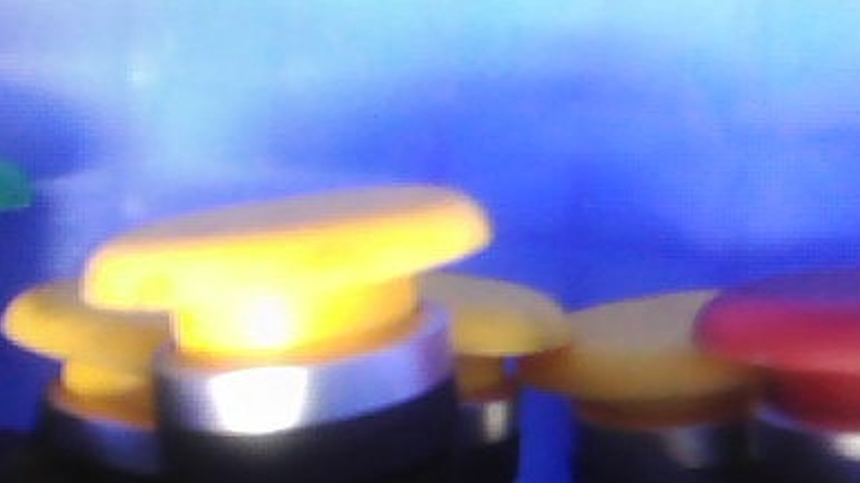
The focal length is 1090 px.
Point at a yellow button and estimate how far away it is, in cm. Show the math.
Position in the image: (308, 274)
Edge pixels: (98, 306), (471, 253)
Span in the image = sqrt((471 - 98)^2 + (306 - 253)^2) = 377 px
Actual span ≈ 3.4 cm
Depth = focal length * actual span / span in the image = 1090 * 3.4 / 377 = 9.8 cm
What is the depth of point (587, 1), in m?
0.16
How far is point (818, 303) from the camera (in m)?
0.11
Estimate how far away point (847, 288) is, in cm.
11.2
